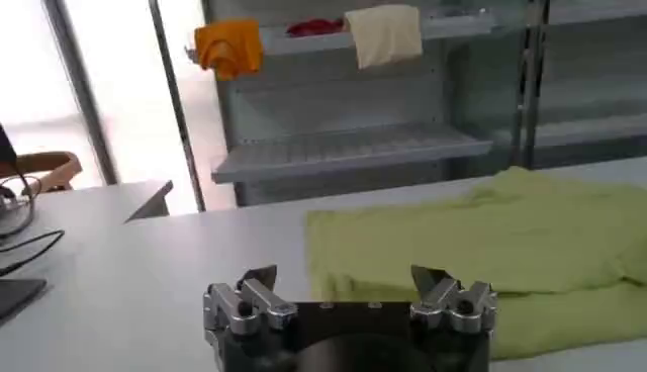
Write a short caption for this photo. Robot gripper facing cloth on a table
How far away does the spot at (x=485, y=253) sit from the point where this was shot, in centimetres? Approximately 38.3 cm
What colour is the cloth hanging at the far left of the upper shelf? Orange
distance from camera to the point at (x=250, y=258), in centimetres? Approximately 42.6 cm
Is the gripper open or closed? The gripper is open, with a wide gap between its two fingers.
